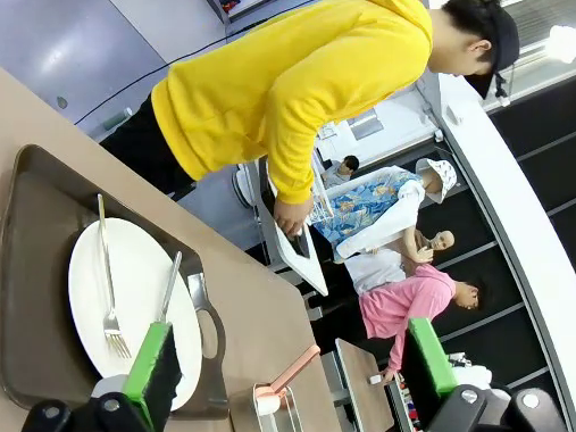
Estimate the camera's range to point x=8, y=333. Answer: 30.8 cm
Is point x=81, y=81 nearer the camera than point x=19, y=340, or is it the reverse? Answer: point x=19, y=340
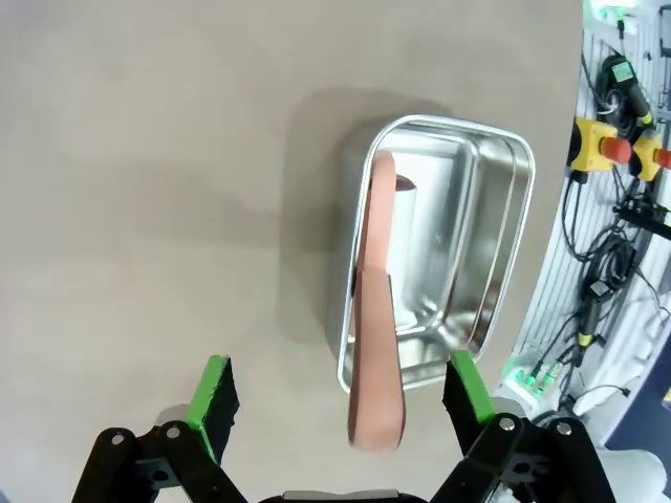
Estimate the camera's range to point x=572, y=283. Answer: 63.7 cm
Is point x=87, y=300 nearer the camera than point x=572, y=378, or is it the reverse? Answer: point x=87, y=300
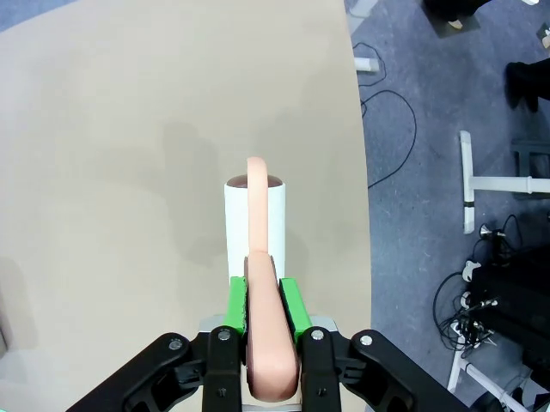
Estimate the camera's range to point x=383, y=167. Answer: 114.2 cm
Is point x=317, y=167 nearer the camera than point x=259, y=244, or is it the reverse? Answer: point x=259, y=244
